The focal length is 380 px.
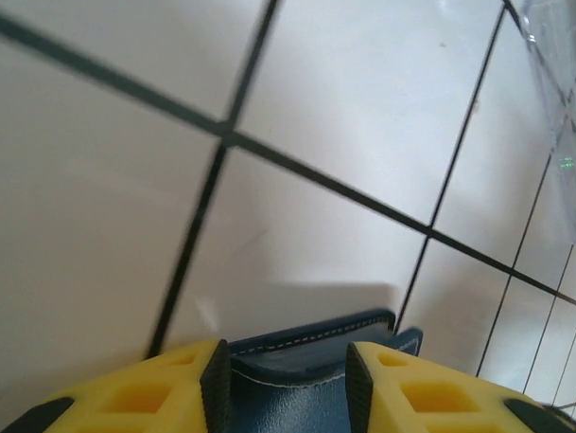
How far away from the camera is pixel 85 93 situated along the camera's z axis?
0.226 ft

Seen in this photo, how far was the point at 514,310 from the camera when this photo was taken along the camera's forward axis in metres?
0.231

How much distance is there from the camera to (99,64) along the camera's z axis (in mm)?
70

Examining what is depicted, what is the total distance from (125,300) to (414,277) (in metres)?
0.113

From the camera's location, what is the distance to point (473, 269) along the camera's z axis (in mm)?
184

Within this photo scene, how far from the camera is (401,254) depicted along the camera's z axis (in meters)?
0.143

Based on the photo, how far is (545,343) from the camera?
28.8 centimetres

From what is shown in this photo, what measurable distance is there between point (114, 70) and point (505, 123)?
0.170 metres

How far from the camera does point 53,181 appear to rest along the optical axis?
0.069 meters

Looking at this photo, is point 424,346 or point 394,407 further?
point 424,346

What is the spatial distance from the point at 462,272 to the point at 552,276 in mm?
138

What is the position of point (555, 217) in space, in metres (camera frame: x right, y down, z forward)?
(0.175, 0.001, 0.244)

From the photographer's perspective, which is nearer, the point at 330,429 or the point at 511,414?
the point at 511,414

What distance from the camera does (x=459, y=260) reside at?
0.173 m

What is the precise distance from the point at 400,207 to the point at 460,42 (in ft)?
0.217

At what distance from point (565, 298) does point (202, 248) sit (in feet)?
1.057

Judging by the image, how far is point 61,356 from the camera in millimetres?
75

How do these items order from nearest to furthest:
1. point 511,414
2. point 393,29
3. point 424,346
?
point 511,414, point 393,29, point 424,346

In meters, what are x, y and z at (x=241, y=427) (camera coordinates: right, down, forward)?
(-0.013, 0.059, 0.103)

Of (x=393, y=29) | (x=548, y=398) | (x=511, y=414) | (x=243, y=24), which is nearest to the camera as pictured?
(x=511, y=414)

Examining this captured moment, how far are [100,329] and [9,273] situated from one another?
2.1 centimetres

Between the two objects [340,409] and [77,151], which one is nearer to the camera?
[77,151]

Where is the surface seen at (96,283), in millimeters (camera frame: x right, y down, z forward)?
(-40, 14, 77)
